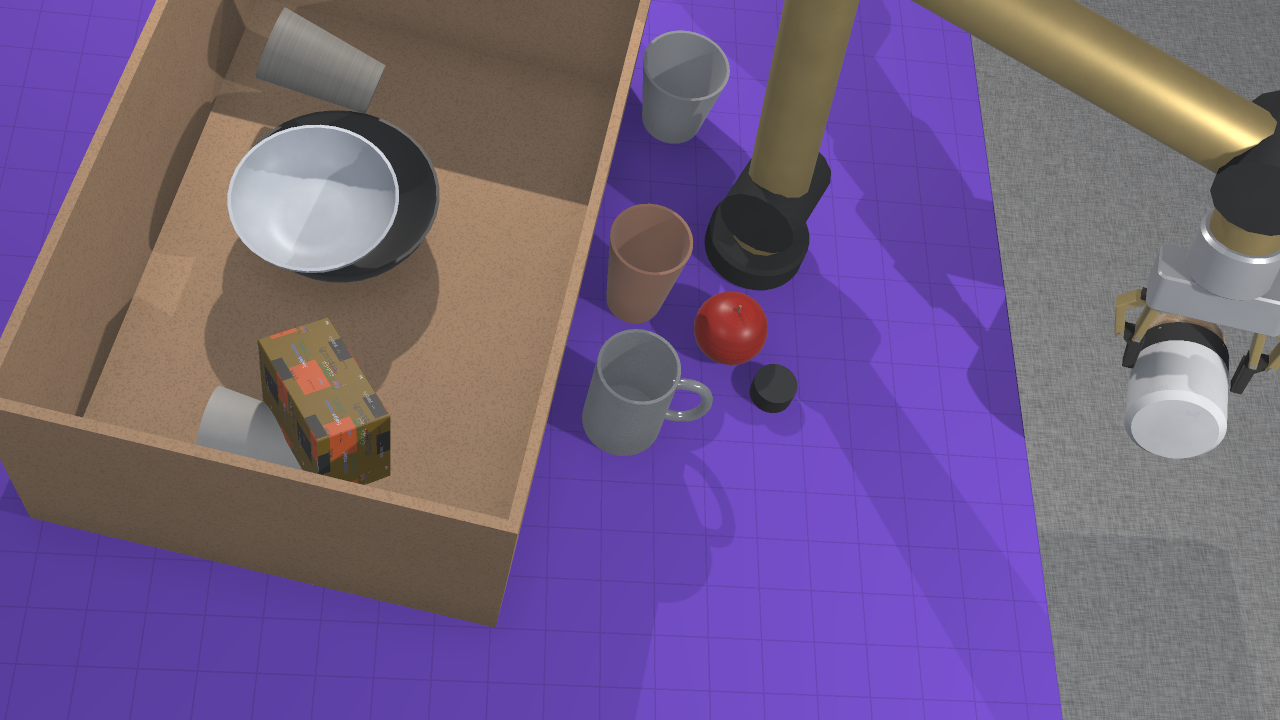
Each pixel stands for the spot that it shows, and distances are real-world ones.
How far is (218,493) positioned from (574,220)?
49.2cm

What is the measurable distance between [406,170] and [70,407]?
0.377 m

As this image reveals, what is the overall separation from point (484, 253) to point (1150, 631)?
4.563ft

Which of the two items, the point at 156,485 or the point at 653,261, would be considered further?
the point at 653,261

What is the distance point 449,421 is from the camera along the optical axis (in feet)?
4.521

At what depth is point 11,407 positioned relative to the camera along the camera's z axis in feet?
3.582

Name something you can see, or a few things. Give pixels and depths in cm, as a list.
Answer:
- cylinder (773,388): 142.5 cm

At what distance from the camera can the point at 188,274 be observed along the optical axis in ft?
4.613

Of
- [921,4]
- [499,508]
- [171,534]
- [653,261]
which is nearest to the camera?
[921,4]

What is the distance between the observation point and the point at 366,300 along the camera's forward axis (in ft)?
4.666

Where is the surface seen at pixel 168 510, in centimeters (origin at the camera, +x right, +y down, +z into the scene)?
(-37.1, 11.8, 120.2)

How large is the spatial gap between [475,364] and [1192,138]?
25.45 inches

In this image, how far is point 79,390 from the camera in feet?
4.260

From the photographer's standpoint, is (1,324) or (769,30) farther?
(769,30)

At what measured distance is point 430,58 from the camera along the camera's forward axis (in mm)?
1563

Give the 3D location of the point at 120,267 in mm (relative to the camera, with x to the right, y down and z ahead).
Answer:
(-451, -80, 1328)

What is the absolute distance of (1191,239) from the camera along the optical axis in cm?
272.5

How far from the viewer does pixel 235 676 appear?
4.088ft
